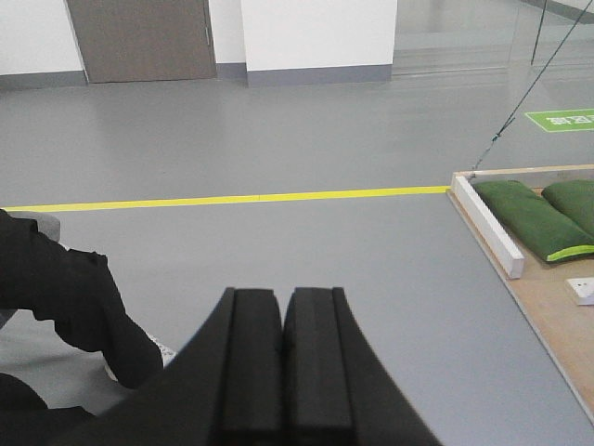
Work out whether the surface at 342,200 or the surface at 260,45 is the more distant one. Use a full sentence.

From the camera's viewpoint, the farther of the surface at 342,200 and the surface at 260,45 is the surface at 260,45.

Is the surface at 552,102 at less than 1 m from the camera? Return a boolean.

False

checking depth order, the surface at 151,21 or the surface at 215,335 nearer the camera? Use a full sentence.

Of the surface at 151,21 and the surface at 215,335, the shallower in depth is the surface at 215,335.

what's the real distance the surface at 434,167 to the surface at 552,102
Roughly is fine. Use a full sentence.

The surface at 552,102 lies at a distance from the surface at 434,167 of about 1.1 m.

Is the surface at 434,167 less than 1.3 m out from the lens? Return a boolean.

False

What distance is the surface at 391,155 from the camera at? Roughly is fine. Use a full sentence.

Measured from the camera, the surface at 391,155 is 2.2 m away.

